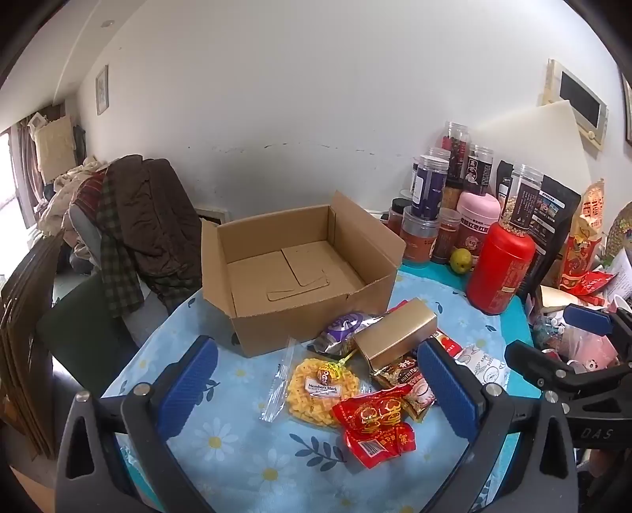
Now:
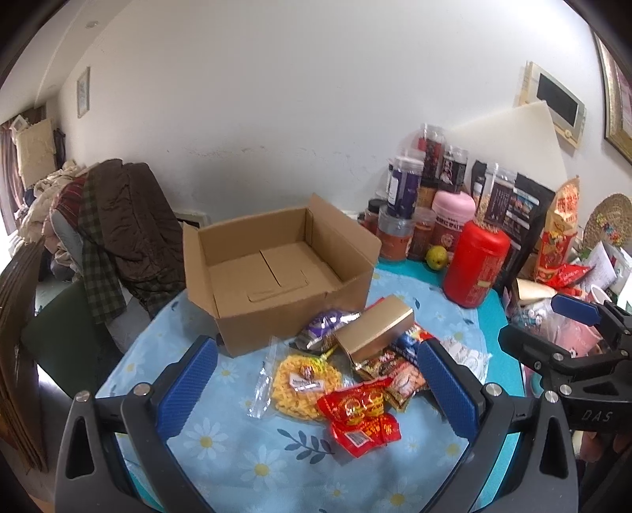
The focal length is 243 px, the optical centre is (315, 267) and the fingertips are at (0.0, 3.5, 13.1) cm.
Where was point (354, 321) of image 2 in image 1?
[374, 325]
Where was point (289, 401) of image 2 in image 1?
[304, 406]
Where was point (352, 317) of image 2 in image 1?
[373, 321]
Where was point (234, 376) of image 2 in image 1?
[249, 377]
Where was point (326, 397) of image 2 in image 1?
[342, 404]
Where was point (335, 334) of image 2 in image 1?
[354, 337]
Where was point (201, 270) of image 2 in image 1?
[219, 268]
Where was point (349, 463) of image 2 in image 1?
[361, 473]
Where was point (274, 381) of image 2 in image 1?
[289, 384]
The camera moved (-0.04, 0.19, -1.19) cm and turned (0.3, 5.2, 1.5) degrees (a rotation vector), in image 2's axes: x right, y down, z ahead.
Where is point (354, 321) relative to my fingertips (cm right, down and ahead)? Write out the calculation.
In image 1: (374, 325)
Lens distortion: small
Without the rotation = (374, 325) rotated by (-0.3, -5.2, -1.5) degrees = (353, 324)
Shift in y = 324 - 321 = 3 px, too small to triangulate
Depth by eye ≈ 30.0 cm
Right of the camera ≈ 4.9 cm
Down from the camera ≈ 6.9 cm
Offset = (right, down, depth) - fingertips = (4.9, 6.9, 30.0) - (0.0, 3.5, 13.1) = (4.9, 3.4, 16.9) cm
Would closing now pinch that exact spot? no
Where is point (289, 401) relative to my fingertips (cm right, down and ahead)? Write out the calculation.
In image 1: (304, 406)
Lens distortion: too large to triangulate
Depth by eye ≈ 23.6 cm
Right of the camera ≈ -2.8 cm
Down from the camera ≈ 14.8 cm
Offset = (right, down, depth) - fingertips = (-2.8, 14.8, 23.6) - (0.0, 3.5, 13.1) = (-2.8, 11.3, 10.5) cm
Would closing now pinch that exact spot? no
